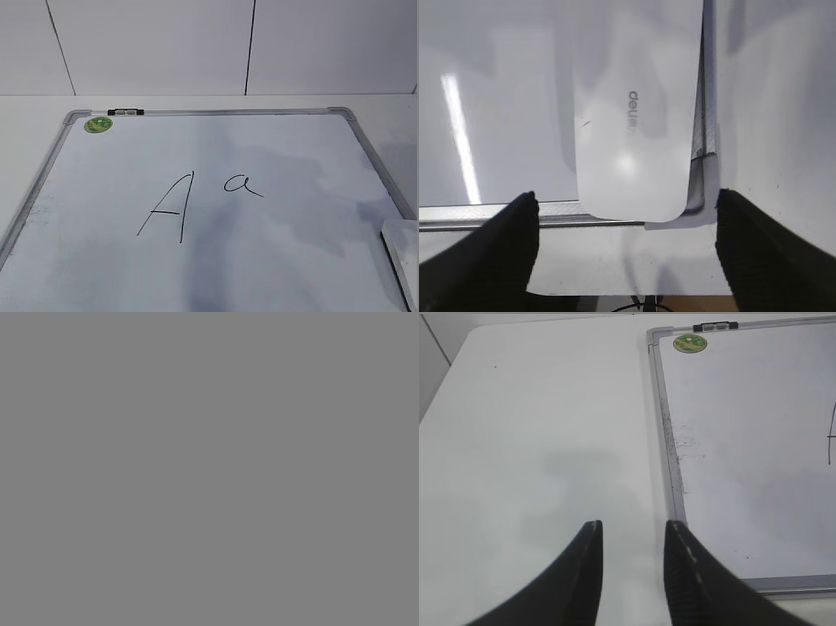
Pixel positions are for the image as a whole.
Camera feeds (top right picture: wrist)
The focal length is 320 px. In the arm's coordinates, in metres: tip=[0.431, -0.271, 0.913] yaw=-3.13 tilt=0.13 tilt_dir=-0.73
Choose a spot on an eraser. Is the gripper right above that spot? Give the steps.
Eraser: pixel (634, 110)
Where the gripper would land: (634, 156)
Error right in the image ≈ -0.001 m
Error up in the image ≈ 0.025 m
Image right, in the arm's axes = (cos(yaw), sin(yaw)) = (cos(-3.13), sin(-3.13)) = (-1.000, -0.012)
Image up, in the arm's axes = (-sin(yaw), cos(yaw)) = (0.012, -1.000)
Move = error right × image right + error up × image up = -0.001 × (-1.000, -0.012) + 0.025 × (0.012, -1.000) = (0.001, -0.025) m
Goal = tip + move = (0.431, -0.271) + (0.001, -0.025) = (0.432, -0.296) m
Length of the move = √(0.001² + (-0.025)²) = 0.025 m
Lined up (within 0.02 m)? 0.025 ≥ 0.02, so no
